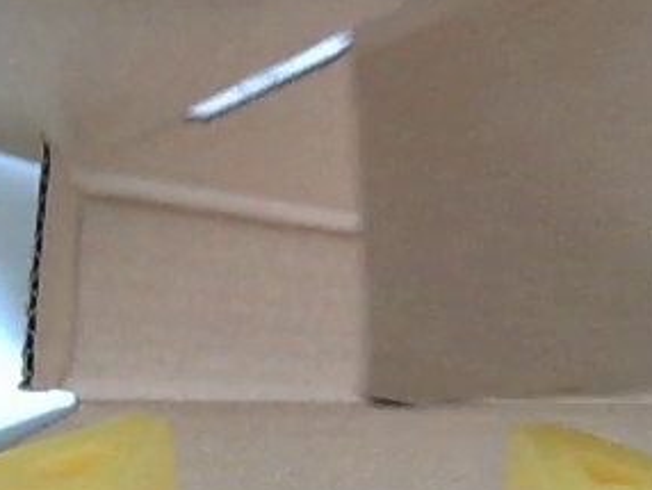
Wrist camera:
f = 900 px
depth from camera for the point at 33,340
Round it.
About 7 inches
how far away is the point at 261,288 from the camera in this shot
Round it.
About 9 inches
How far apart, point to point, are the point at 261,288 and the point at 69,358? Round it.
About 2 inches
